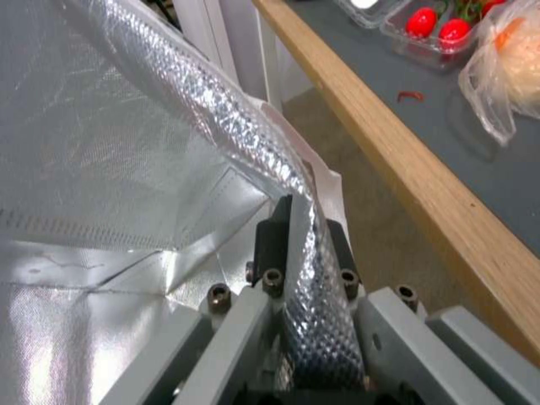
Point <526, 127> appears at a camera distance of 226 millimetres.
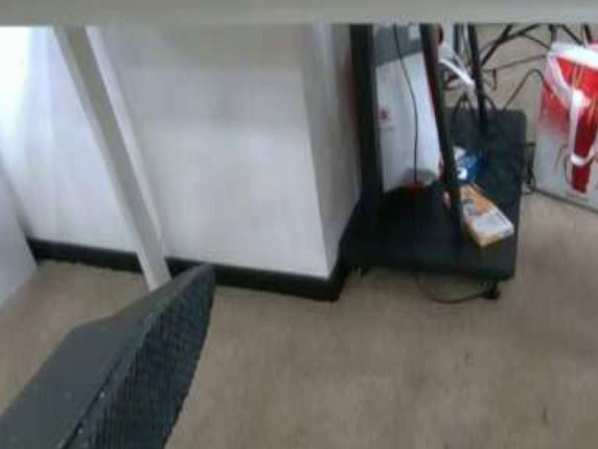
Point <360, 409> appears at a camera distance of 945 millimetres.
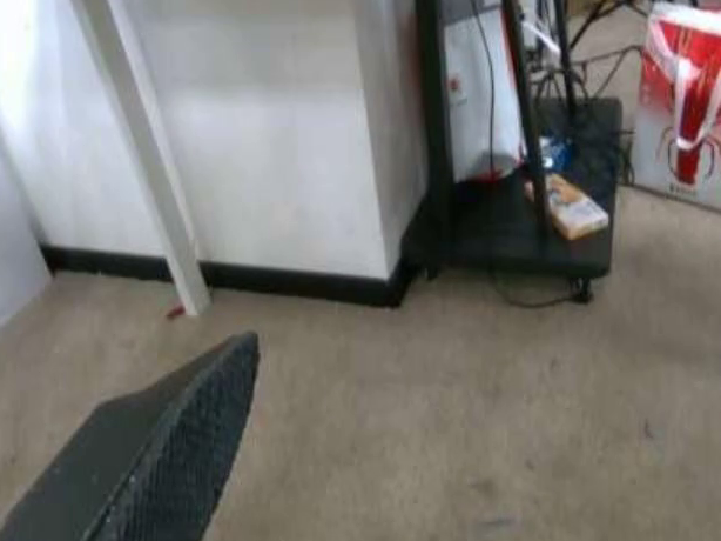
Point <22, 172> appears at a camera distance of 1384 millimetres.
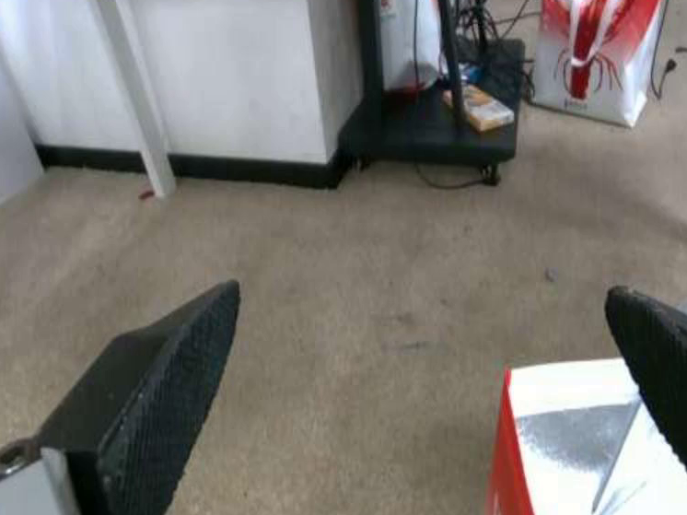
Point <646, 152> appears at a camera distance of 992 millimetres.
